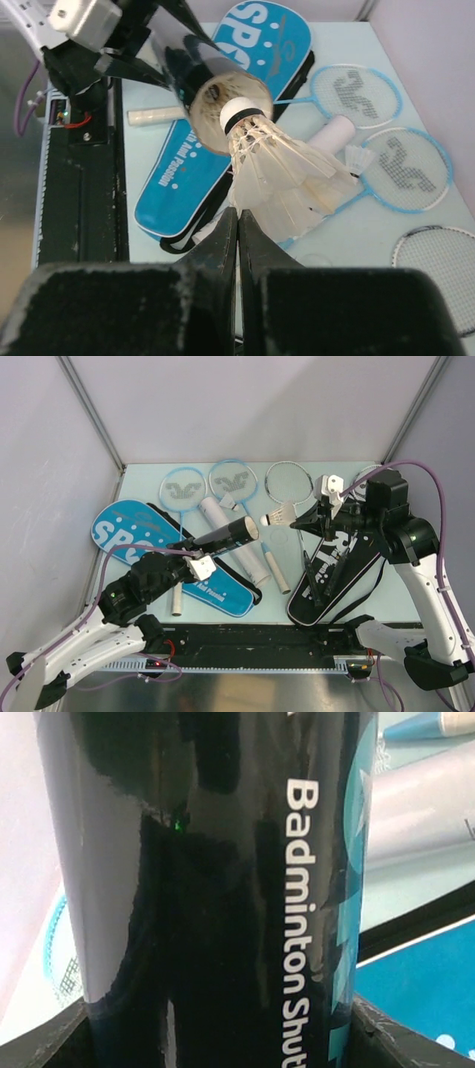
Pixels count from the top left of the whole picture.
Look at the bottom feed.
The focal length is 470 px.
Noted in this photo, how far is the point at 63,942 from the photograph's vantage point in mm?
639

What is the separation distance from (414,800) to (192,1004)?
0.280 metres

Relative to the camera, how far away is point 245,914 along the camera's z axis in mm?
78

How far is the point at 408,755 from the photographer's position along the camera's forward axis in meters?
0.388

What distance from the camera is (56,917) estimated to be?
0.669m

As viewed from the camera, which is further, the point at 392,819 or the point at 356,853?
the point at 392,819

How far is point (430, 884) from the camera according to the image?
1.143ft

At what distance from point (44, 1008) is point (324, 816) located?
25.32 inches

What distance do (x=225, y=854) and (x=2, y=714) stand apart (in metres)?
0.629

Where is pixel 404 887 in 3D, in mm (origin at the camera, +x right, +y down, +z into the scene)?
(127, -2, 360)

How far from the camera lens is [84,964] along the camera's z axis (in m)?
0.095

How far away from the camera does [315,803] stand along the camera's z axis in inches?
3.03

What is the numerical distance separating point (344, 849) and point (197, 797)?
0.028 meters

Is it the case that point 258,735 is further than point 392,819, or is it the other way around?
point 392,819

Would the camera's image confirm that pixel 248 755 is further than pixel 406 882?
No

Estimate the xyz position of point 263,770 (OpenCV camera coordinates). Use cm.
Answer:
(0.4, -1.8, 7.2)

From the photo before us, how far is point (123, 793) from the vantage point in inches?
2.93
